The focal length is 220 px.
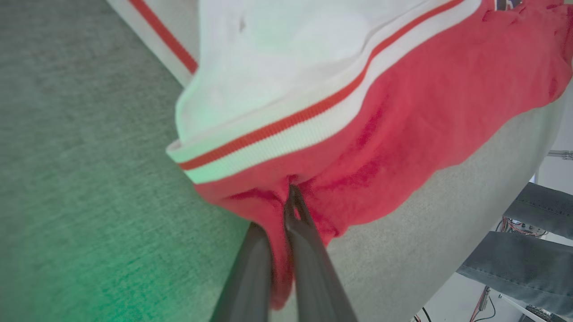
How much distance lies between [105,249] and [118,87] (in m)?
0.051

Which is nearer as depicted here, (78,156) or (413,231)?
(78,156)

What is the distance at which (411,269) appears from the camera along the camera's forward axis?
0.627 ft

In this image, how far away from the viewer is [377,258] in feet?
0.508

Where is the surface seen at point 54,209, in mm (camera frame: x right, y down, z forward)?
(-67, 11, 60)

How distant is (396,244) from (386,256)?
12mm

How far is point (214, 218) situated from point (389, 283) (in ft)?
0.534

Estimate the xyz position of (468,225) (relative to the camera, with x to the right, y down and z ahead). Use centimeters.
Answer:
(20.5, 6.1, 24.0)

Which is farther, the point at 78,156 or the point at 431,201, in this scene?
the point at 431,201

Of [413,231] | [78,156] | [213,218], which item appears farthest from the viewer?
[413,231]

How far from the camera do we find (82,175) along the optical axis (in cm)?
6.2

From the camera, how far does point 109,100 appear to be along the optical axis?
63 millimetres

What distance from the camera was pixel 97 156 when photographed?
0.063 meters

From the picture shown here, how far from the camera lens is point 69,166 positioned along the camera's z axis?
0.060 metres

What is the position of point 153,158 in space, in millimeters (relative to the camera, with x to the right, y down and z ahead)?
(-43, -4, 71)

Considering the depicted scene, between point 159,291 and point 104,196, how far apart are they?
0.041 m

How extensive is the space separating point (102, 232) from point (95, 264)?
0.011 metres

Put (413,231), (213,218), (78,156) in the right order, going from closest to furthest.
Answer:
(78,156) < (213,218) < (413,231)

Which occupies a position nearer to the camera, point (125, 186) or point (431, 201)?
point (125, 186)

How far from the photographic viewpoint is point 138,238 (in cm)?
7.3

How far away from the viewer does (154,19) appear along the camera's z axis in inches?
2.48

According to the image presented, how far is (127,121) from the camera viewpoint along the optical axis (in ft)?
0.215
